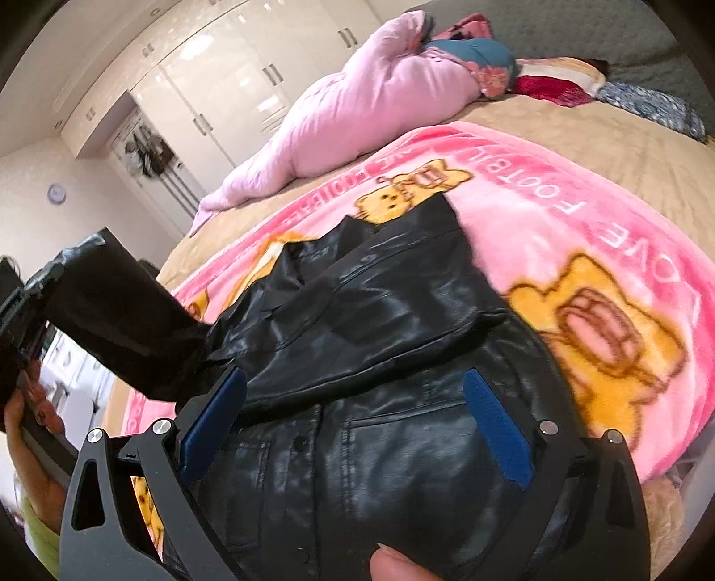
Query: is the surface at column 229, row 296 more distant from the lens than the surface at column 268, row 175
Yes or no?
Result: no
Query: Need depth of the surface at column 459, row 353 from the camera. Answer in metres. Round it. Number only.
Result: 0.22
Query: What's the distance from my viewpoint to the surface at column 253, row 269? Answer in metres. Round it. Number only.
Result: 0.56
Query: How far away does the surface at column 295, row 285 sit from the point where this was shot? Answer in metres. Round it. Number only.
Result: 0.39
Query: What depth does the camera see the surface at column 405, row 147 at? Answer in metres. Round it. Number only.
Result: 0.60
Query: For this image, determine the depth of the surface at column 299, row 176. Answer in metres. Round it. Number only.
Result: 0.94
